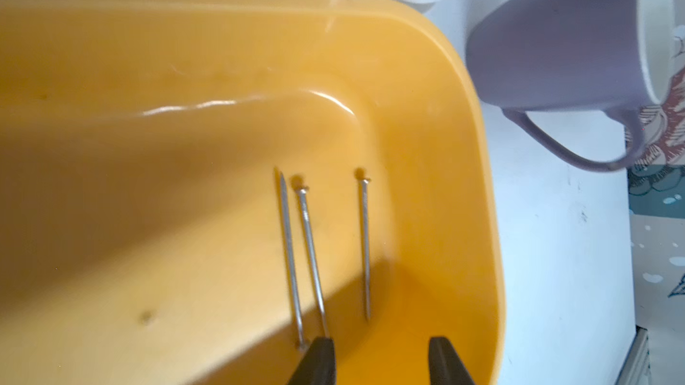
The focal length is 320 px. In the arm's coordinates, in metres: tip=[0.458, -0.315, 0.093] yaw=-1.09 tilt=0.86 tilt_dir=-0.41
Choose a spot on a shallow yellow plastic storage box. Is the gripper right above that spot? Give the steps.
Shallow yellow plastic storage box: pixel (126, 99)
Where the gripper would land: (286, 292)
Gap right in the image ≈ -0.057 m
Gap up in the image ≈ 0.073 m
Image right, in the arm's axes = (cos(yaw), sin(yaw)) = (cos(-1.09), sin(-1.09)) = (0.462, -0.887)
Image up, in the arm's axes = (-sin(yaw), cos(yaw)) = (0.887, 0.462)
Move = gap right × image right + gap up × image up = -0.057 × (0.462, -0.887) + 0.073 × (0.887, 0.462) = (0.038, 0.084) m
New position = tip + move = (0.458, -0.315) + (0.038, 0.084) = (0.496, -0.231) m
Length of the move = √(0.038² + 0.084²) = 0.092 m
Lined up (within 0.02 m)? 0.092 ≥ 0.02, so no
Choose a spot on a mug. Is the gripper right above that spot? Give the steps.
Mug: pixel (571, 47)
Where the gripper would land: (286, 292)
Gap right in the image ≈ 0.123 m
Gap up in the image ≈ 0.113 m
Image right, in the arm's axes = (cos(yaw), sin(yaw)) = (cos(-1.09), sin(-1.09)) = (0.462, -0.887)
Image up, in the arm's axes = (-sin(yaw), cos(yaw)) = (0.887, 0.462)
Move = gap right × image right + gap up × image up = 0.123 × (0.462, -0.887) + 0.113 × (0.887, 0.462) = (0.157, -0.057) m
New position = tip + move = (0.458, -0.315) + (0.157, -0.057) = (0.615, -0.372) m
Length of the move = √(0.157² + (-0.057)²) = 0.167 m
Lined up (within 0.02 m)? 0.167 ≥ 0.02, so no
